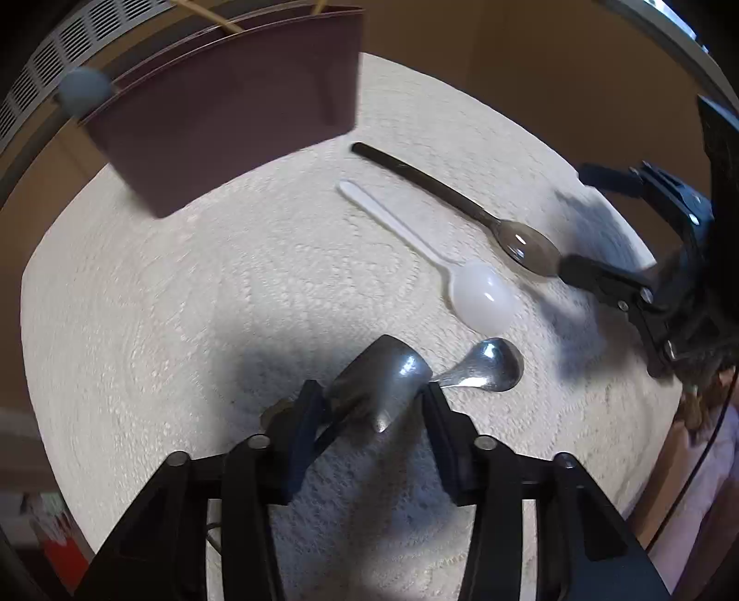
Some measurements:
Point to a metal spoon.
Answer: (490, 365)
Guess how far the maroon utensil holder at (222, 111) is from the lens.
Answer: 11.3cm.
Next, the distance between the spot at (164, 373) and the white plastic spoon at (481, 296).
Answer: 17.3cm.
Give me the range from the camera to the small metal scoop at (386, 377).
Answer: 11.6cm.
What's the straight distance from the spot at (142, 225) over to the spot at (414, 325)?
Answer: 20.1cm.
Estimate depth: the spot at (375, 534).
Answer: 9.9cm.
